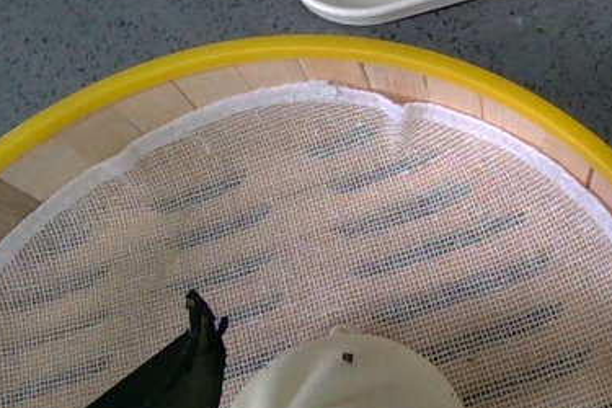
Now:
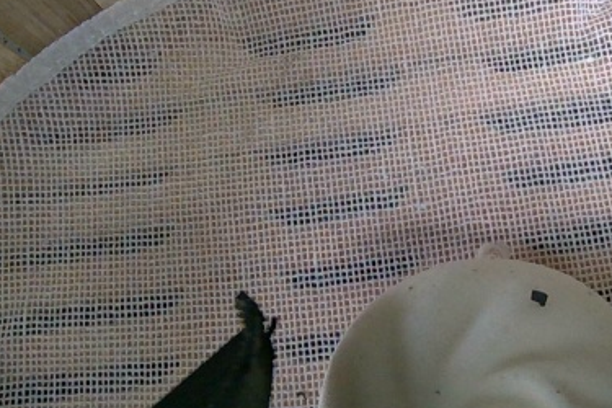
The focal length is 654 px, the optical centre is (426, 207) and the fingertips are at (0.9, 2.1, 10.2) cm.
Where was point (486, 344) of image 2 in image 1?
[309, 396]
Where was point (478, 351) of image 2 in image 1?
[304, 402]
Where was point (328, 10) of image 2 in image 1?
[211, 171]
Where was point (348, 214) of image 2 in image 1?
[240, 321]
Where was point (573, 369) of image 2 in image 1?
[371, 404]
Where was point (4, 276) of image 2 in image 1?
out of view
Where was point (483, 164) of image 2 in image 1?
[335, 265]
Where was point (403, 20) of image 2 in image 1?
[266, 168]
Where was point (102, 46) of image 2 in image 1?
[46, 229]
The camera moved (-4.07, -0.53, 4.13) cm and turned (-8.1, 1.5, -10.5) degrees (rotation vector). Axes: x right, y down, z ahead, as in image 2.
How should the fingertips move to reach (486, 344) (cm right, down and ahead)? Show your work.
Match in image 1: (309, 396)
Lens distortion: small
Without the rotation = (309, 396) rotated by (8.1, -1.5, 10.5) degrees = (271, 275)
Disparity in x = 271 − 486 = -215 px
Pixels from centre = 271 − 426 = -155 px
Depth = (focal length × move right − pixels from centre × move ahead) / disparity = (654 × (-4.07) − (-155) × 4.13) / (-215) = (-2661.78 − (-640.15)) / (-215) = -2021.63 / (-215) = 9.4 cm
Right of the camera = (x − centre x) × depth / focal length = (486 − 426) × 9.4 / 654 = 0.9 cm
Down from the camera = (y − centre y) × depth / focal length = (344 − 207) × 9.4 / 654 = 2.0 cm
Offset = (right, down, depth) − fingertips = (0.9, 2.0, 9.4) − (0.9, 2.1, 10.2) = (0.0, -0.1, -0.8) cm
Between the fingers? yes
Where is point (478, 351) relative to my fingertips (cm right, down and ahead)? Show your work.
Match in image 1: (304, 402)
Lens distortion: small
Without the rotation = (304, 402) rotated by (8.1, -1.5, 10.5) degrees = (266, 280)
Disparity in x = 266 − 478 = -212 px
Pixels from centre = 266 − 426 = -160 px
Depth = (focal length × move right − pixels from centre × move ahead) / disparity = (654 × (-4.07) − (-160) × 4.13) / (-212) = (-2661.78 − (-660.8)) / (-212) = -2000.98 / (-212) = 9.4 cm
Right of the camera = (x − centre x) × depth / focal length = (478 − 426) × 9.4 / 654 = 0.7 cm
Down from the camera = (y − centre y) × depth / focal length = (351 − 207) × 9.4 / 654 = 2.1 cm
Offset = (right, down, depth) − fingertips = (0.7, 2.1, 9.4) − (0.9, 2.1, 10.2) = (-0.2, 0.0, -0.8) cm
Between the fingers? yes
